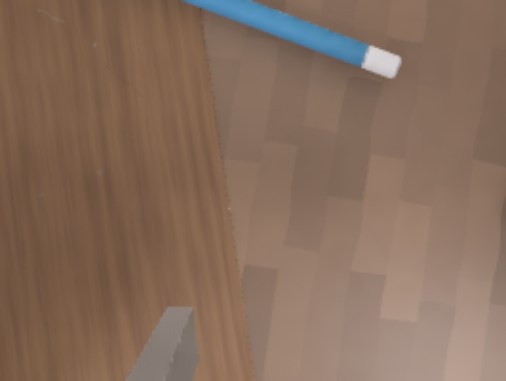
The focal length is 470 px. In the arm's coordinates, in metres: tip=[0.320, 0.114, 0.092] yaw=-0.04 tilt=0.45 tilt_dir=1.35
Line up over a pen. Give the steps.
Pen: at (234, 8)
Where the gripper would land: (320, 272)
Offset right in the picture ~ -0.034 m
Offset up in the picture ~ 0.098 m
Picture right, in the arm's axes = (cos(yaw), sin(yaw)) = (cos(-0.04), sin(-0.04)) = (0.999, -0.040)
Picture up, in the arm's axes = (-sin(yaw), cos(yaw)) = (0.040, 0.999)
Move = offset right * picture right + offset up * picture up = -0.034 * (0.999, -0.040) + 0.098 * (0.040, 0.999) = (-0.030, 0.099) m
Goal = tip + move = (0.320, 0.114) + (-0.030, 0.099) = (0.290, 0.213) m
Distance to move = sqrt((-0.030)**2 + 0.099**2) = 0.103 m
Lined up before moving (within 0.02 m)? 0.103 >= 0.02, so no
